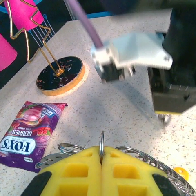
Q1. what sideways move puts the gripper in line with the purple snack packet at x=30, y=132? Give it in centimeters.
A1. Approximately 15.6 centimeters to the left.

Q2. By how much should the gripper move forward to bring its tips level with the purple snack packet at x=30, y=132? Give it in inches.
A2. Estimated 8.0 inches.

